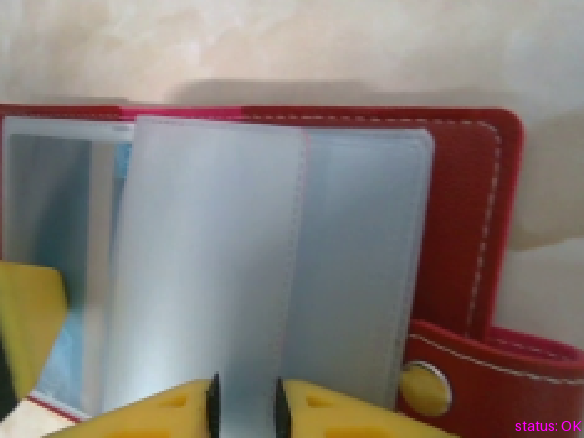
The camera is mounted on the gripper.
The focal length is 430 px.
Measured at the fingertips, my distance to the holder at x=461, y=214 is 6 centimeters.
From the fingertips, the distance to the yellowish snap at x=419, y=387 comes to 4 centimeters.
